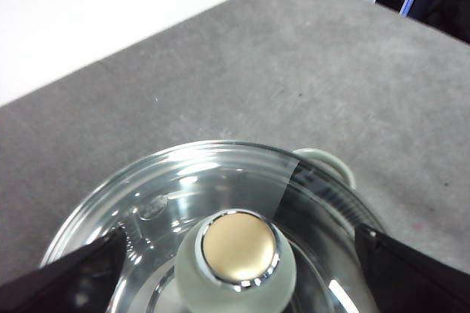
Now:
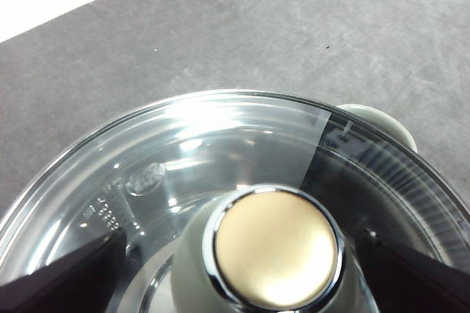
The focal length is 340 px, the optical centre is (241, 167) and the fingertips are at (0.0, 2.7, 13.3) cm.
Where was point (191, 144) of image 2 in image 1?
[187, 180]
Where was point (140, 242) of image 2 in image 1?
[149, 255]
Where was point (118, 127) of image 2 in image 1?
[136, 168]
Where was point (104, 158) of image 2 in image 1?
[127, 191]
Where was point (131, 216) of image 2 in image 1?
[140, 236]
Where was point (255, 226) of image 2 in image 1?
[227, 234]
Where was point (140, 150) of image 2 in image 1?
[151, 184]
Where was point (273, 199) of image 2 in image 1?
[239, 218]
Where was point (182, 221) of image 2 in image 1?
[180, 238]
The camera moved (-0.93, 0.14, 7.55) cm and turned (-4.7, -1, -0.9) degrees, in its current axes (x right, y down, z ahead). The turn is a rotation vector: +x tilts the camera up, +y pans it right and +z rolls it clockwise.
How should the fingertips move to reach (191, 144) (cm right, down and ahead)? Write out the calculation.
In image 1: (187, 180)
Lens distortion: small
With the camera's turn undone = (187, 180) rotated by (4.7, 1, 0.9) degrees = (193, 151)
Shift in y = 151 - 144 = 7 px, too small to triangulate
Estimated depth ~ 21.6 cm
Right of the camera = (x - centre x) * depth / focal length = (191 - 241) * 21.6 / 340 = -3.2 cm
Down from the camera = (y - centre y) * depth / focal length = (144 - 167) * 21.6 / 340 = -1.5 cm
Offset = (right, down, depth) - fingertips = (-3.2, -1.5, 21.6) - (0.0, 2.7, 13.3) = (-3.2, -4.2, 8.3) cm
Would closing now pinch that exact spot? no
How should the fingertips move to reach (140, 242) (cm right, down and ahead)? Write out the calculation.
In image 1: (149, 255)
Lens distortion: small
With the camera's turn undone = (149, 255) rotated by (4.7, 1, 0.9) degrees = (156, 224)
Shift in y = 224 - 242 = -18 px
Pixels from centre = 224 - 167 = 57 px
Depth = (focal length * move down - pixels from centre * move ahead) / shift = (340 * 0.14 - 57 * 7.55) / (-18) = (47.6 - 430.35) / (-18) = -382.75 / (-18) = 21.3 cm
Right of the camera = (x - centre x) * depth / focal length = (140 - 241) * 21.3 / 340 = -6.3 cm
Down from the camera = (y - centre y) * depth / focal length = (242 - 167) * 21.3 / 340 = 4.7 cm
Offset = (right, down, depth) - fingertips = (-6.3, 4.7, 21.3) - (0.0, 2.7, 13.3) = (-6.3, 2.0, 8.0) cm
Would closing now pinch that exact spot? no
